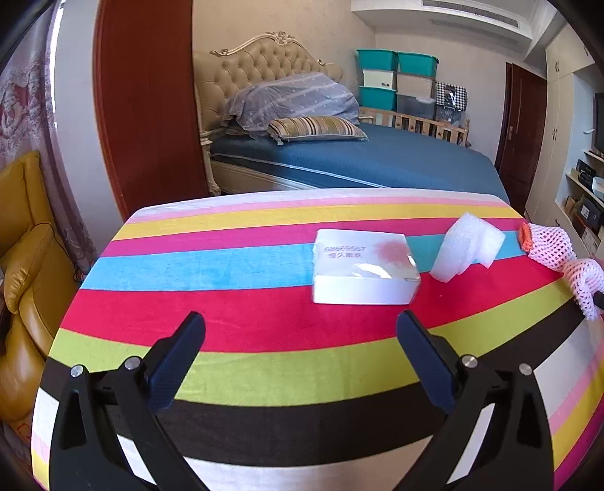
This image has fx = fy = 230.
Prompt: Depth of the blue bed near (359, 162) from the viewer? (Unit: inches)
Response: 37.9

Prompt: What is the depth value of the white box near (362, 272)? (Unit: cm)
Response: 18.0

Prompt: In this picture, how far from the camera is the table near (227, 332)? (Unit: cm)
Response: 17.6

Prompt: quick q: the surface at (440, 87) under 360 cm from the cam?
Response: yes

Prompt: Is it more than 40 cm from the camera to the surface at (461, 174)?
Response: yes

